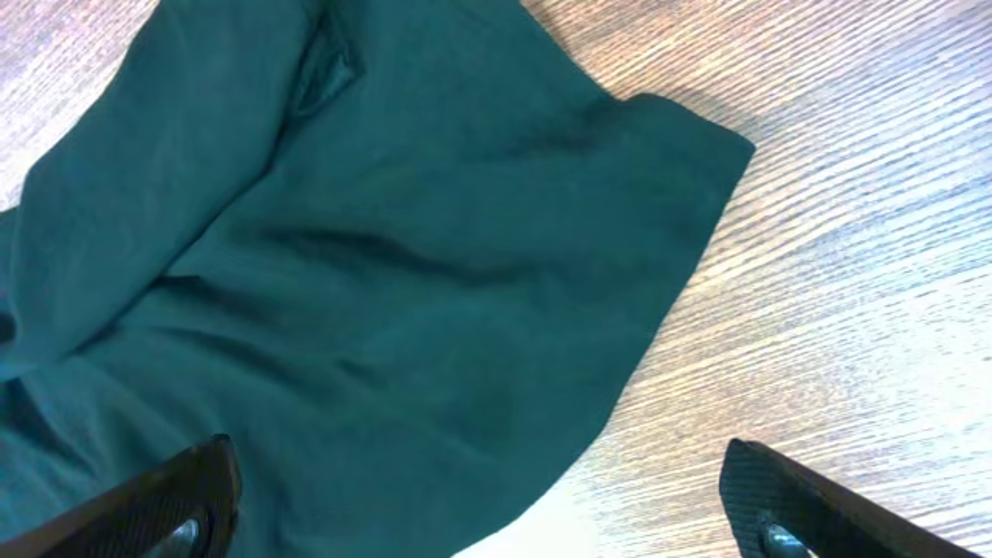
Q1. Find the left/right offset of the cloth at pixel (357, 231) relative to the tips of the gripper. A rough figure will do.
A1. My estimate is 0.06m to the left.

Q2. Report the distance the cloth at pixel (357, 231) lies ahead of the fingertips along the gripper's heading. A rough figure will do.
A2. 0.14m more.

